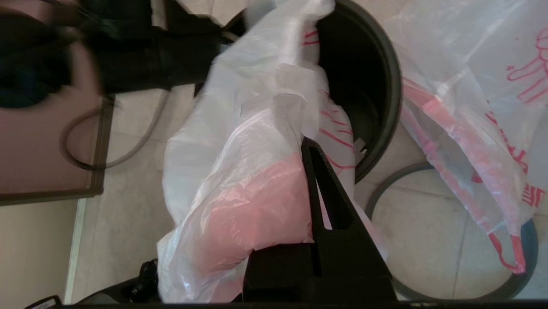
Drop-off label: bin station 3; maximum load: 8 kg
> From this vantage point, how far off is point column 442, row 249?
Around 48.0 centimetres.
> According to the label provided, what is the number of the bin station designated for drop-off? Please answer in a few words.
Bin station 3.
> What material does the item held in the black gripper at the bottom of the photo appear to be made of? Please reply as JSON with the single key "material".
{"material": "thin plastic"}
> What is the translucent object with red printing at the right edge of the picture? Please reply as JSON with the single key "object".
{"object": "plastic bag"}
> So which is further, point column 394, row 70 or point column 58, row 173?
Point column 58, row 173.
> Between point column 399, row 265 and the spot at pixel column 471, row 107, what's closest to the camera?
The spot at pixel column 471, row 107.
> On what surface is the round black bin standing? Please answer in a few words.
On the tiled floor.
